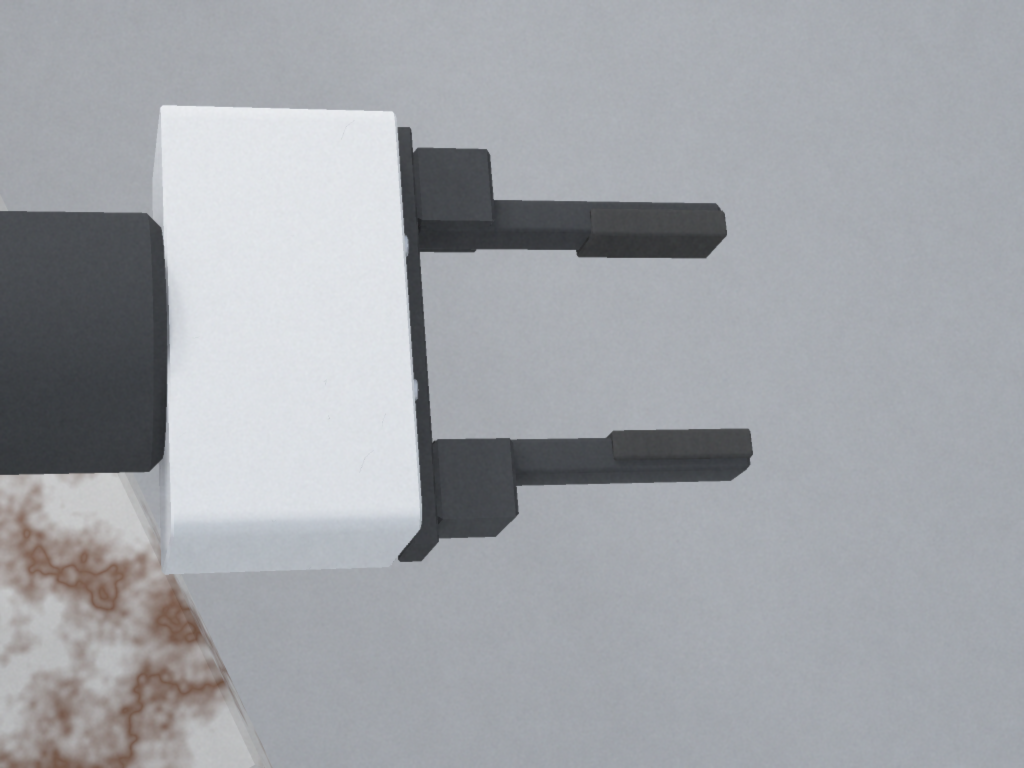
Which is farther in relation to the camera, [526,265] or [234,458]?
[526,265]

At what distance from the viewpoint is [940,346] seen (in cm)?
139.0

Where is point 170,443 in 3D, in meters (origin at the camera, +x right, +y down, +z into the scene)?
(-0.072, 0.012, 0.385)

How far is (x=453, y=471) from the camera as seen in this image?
16.15 inches

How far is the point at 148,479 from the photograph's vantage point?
4.481ft

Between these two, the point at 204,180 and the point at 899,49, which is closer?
the point at 204,180

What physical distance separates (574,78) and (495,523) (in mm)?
1077

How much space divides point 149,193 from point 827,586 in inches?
23.64

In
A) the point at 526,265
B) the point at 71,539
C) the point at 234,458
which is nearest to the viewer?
the point at 234,458

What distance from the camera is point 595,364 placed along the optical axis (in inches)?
54.65

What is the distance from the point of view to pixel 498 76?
145.6 centimetres

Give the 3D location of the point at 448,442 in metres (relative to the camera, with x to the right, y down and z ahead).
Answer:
(-0.014, 0.013, 0.412)

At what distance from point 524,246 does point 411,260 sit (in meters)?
0.035

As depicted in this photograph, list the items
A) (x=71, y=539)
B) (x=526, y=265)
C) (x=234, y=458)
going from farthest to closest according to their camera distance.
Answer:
(x=526, y=265) → (x=71, y=539) → (x=234, y=458)

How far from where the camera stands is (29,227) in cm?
39.2

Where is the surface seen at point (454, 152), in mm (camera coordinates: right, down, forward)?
(-14, -55, 433)

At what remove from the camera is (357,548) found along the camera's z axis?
407mm

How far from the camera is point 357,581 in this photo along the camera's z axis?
1.343 m

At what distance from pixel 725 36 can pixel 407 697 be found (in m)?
0.579

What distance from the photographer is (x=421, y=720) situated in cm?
131.4

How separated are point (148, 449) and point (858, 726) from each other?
99.7 centimetres

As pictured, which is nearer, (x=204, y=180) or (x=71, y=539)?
(x=204, y=180)

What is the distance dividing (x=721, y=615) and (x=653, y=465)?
92.8 cm
